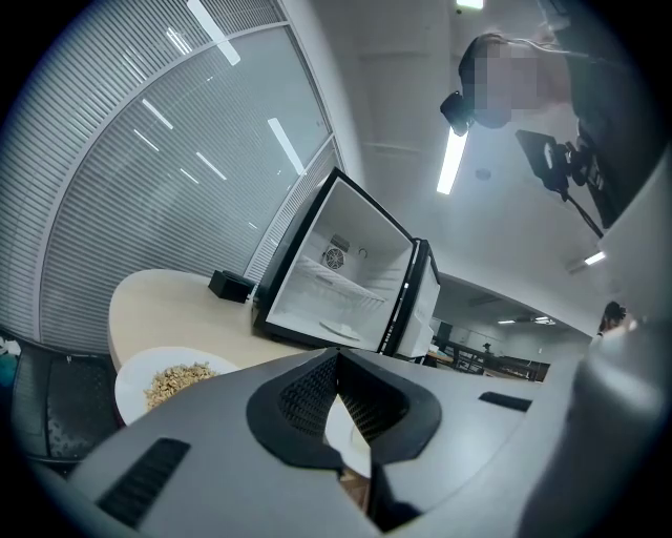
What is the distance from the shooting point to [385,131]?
1.778 m

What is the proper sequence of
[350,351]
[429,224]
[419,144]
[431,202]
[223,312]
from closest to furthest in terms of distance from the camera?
[350,351] < [223,312] < [419,144] < [431,202] < [429,224]

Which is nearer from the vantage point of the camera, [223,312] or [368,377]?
[368,377]

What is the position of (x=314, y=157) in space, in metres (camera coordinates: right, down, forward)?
(-0.195, -1.042, 1.253)

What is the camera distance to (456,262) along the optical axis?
254.9cm

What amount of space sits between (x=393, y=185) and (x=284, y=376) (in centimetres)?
307.3

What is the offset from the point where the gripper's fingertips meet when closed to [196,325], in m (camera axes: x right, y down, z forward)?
(-0.281, 0.052, 0.135)

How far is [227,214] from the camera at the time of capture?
0.812m

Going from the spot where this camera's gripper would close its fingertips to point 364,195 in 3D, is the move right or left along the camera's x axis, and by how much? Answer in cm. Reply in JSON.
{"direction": "right", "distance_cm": 8.0}

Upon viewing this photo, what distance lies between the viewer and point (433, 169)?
1896mm

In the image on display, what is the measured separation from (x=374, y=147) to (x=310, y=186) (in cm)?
149.3

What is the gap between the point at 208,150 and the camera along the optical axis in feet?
1.846

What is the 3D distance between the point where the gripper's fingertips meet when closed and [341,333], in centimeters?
38.3

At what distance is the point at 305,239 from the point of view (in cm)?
37.1

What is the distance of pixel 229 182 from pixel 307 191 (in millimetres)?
735

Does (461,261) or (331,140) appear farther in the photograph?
(461,261)

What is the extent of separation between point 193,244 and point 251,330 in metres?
0.711

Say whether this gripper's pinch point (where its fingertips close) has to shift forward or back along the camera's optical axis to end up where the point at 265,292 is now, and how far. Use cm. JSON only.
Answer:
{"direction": "forward", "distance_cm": 25.4}

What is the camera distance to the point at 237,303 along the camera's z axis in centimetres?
53.1

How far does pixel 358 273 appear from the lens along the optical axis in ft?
2.325

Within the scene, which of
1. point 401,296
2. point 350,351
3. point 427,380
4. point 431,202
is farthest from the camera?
point 431,202

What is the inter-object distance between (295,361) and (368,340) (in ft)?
1.682

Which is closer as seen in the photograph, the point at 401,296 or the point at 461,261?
the point at 401,296

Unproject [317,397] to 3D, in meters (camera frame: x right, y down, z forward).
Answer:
(-0.011, 0.074, 0.079)

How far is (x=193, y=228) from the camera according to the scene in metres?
0.661

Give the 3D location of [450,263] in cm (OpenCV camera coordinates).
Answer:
(213.6, -15.8, 257.9)

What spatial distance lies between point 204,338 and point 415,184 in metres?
3.003
